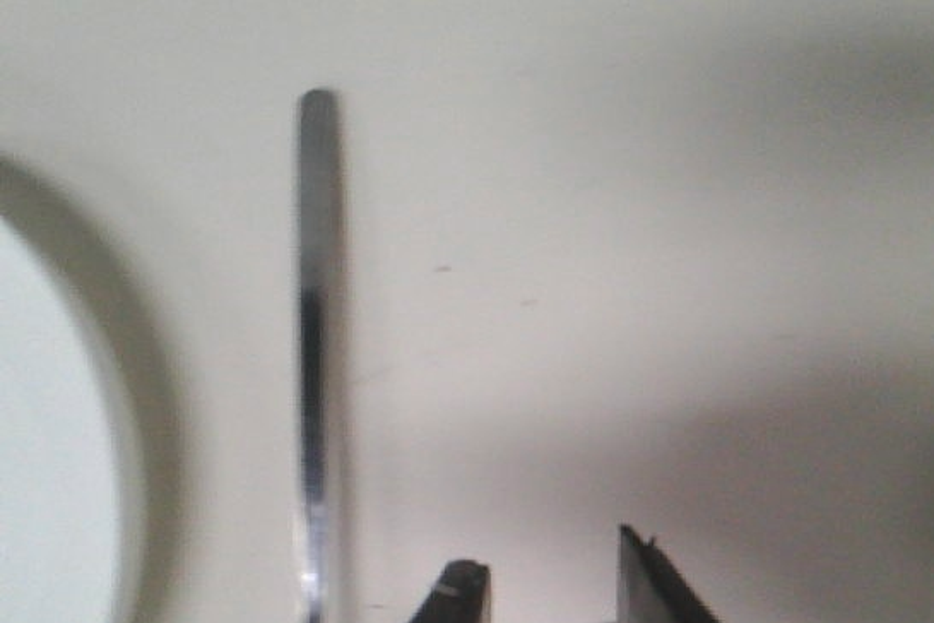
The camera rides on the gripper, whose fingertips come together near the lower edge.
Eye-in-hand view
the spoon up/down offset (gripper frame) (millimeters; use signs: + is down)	-56
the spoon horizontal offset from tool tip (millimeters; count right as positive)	-56
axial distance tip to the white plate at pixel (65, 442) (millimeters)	87
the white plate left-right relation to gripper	left
